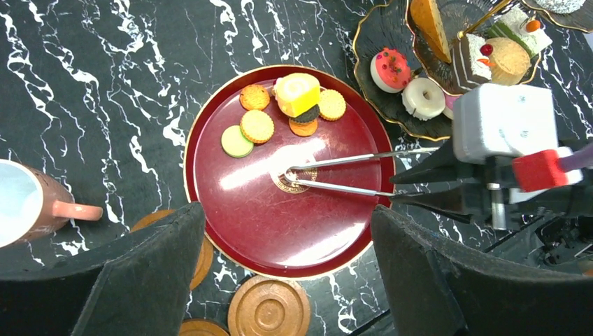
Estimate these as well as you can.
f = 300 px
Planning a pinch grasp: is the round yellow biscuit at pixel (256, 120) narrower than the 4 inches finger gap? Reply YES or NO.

YES

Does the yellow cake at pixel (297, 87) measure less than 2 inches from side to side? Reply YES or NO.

NO

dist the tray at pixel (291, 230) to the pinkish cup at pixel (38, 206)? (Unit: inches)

11.1 inches

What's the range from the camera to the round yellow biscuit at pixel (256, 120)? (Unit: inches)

16.7 inches

